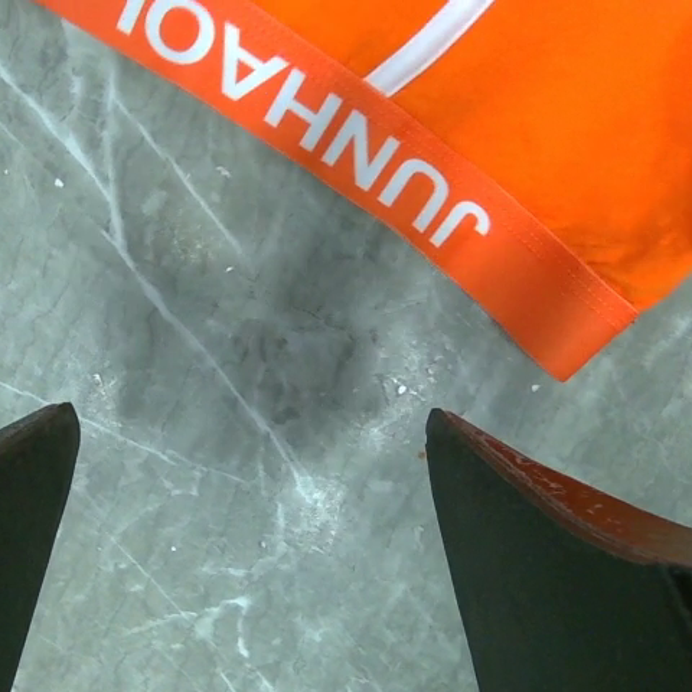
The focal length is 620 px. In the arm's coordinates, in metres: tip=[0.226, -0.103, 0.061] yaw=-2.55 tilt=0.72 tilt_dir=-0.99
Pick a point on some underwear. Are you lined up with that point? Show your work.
Underwear: pixel (558, 136)
Spot straight below the gripper: (255, 375)
Gap right in the image: about 0.088 m
Gap up in the image: about 0.074 m
Image right, in the arm's axes = (cos(yaw), sin(yaw)) = (cos(-2.55), sin(-2.55)) = (-0.830, -0.558)
Image up, in the arm's axes = (-sin(yaw), cos(yaw)) = (0.558, -0.830)
Move = gap right * image right + gap up * image up = 0.088 * (-0.830, -0.558) + 0.074 * (0.558, -0.830) = (-0.032, -0.111) m
New position = tip + move = (0.226, -0.103) + (-0.032, -0.111) = (0.194, -0.214) m
Length of the move = sqrt((-0.032)^2 + (-0.111)^2) = 0.116 m
Lined up (within 0.02 m)? 0.116 >= 0.02, so no
